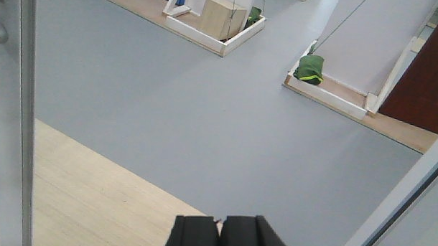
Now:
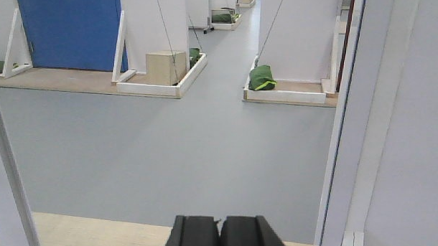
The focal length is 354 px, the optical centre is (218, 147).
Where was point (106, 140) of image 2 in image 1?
[136, 74]
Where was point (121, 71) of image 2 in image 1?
[176, 4]
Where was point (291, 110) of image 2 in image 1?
[325, 113]
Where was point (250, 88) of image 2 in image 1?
[294, 75]
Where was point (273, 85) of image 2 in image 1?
[318, 81]
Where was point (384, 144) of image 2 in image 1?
out of view
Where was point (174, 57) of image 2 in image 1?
[233, 12]
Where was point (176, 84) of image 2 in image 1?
[224, 41]
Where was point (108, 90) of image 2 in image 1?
[156, 19]
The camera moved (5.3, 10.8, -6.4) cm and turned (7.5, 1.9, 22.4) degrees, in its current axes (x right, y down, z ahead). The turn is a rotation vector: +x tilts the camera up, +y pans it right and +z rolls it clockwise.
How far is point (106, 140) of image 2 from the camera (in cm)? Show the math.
Same point in image 1: (136, 74)
Lens distortion: small
Without the rotation = (136, 74) rotated by (-7.5, -1.9, -22.4) degrees = (112, 158)
Disparity in y = 158 − 140 = 18 px
Pixels from centre = 158 − 147 = 11 px
Depth = (focal length × move down − pixels from centre × move ahead) ÷ disparity = (354 × 10.8 − 11 × (-6.4)) ÷ 18 = (3823.2 − (-70.4)) ÷ 18 = 3893.6 ÷ 18 = 216.3 cm
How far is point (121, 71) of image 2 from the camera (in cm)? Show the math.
Same point in image 1: (176, 4)
Lens distortion: small
Without the rotation = (176, 4) rotated by (-7.5, -1.9, -22.4) degrees = (125, 81)
Disparity in y = 81 − 71 = 10 px
Pixels from centre = 81 − 147 = -66 px
Depth = (focal length × move down − pixels from centre × move ahead) ÷ disparity = (354 × 10.8 − (-66) × (-6.4)) ÷ 10 = (3823.2 − 422.4) ÷ 10 = 3400.8 ÷ 10 = 340.1 cm
